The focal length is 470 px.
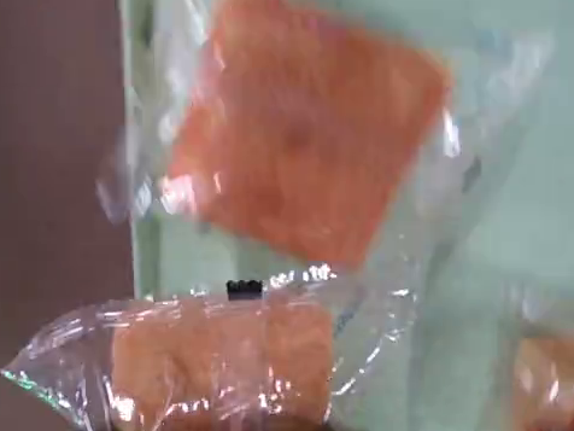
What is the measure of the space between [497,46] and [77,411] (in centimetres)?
17.8

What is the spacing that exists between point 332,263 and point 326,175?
0.101 feet

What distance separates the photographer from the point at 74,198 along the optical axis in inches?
8.04

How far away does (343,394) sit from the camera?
0.697ft

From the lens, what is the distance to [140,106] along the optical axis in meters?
0.184

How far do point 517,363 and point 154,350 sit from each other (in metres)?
0.183

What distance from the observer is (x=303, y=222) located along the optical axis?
0.153 metres

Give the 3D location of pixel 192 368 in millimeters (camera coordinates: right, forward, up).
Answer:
(-22, 104, -35)

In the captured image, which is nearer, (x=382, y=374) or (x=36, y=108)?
(x=36, y=108)

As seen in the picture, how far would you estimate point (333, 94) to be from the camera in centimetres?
13.9

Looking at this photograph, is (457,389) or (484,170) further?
(457,389)

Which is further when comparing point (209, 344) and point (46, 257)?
point (46, 257)

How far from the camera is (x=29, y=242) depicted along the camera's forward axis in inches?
8.40

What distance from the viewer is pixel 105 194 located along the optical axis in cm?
20.3

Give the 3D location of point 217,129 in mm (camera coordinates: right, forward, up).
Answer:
(-22, 146, 26)

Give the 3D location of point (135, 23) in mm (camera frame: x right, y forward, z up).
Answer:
(-56, 173, 70)

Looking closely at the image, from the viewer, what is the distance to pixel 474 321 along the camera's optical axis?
216mm

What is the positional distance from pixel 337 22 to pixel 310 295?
7.5 centimetres

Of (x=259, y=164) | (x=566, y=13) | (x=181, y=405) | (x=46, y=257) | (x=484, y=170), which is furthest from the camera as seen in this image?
(x=46, y=257)

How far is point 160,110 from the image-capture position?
7.33 inches

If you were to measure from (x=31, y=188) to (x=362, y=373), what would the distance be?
0.172m

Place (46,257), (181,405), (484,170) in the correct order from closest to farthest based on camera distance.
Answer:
(181,405) < (484,170) < (46,257)

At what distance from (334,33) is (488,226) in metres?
0.110
